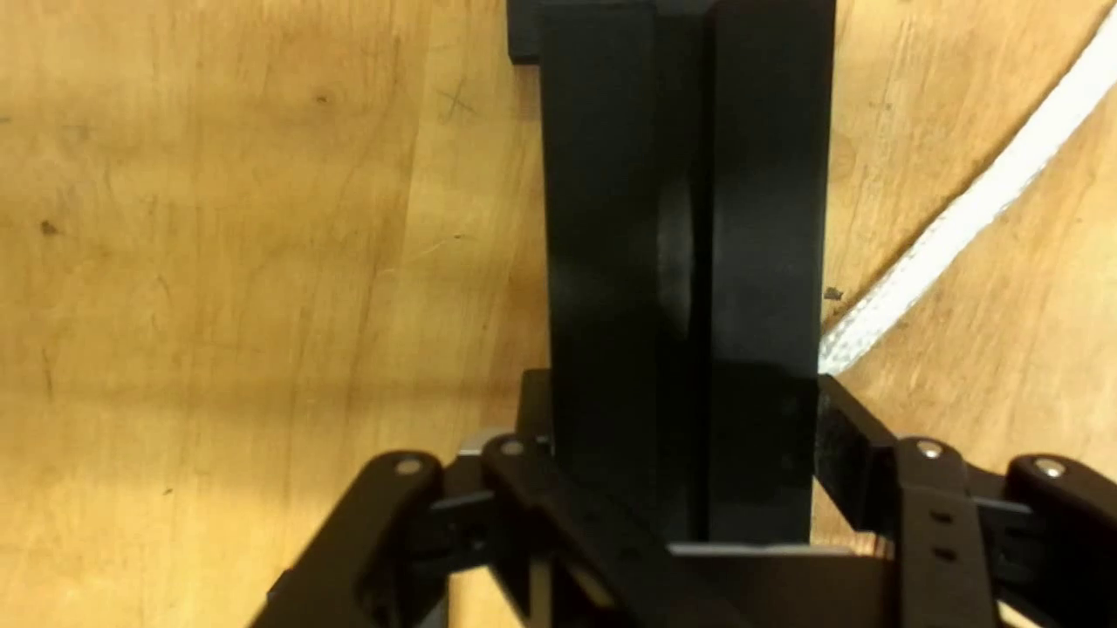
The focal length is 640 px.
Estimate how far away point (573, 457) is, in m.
0.147
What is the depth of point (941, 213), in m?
0.221
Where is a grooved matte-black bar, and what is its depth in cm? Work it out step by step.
Position in the image: (773, 33)
Endpoints: (711, 270), (820, 271)
Span in the image = √((820 - 711)² + (271 - 270)²) = 109 px
Physical span ≈ 2.4 cm
Distance = focal length × physical span / span in the image = 640 × 2.4 / 109 = 14.1 cm
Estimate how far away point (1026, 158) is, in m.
0.214
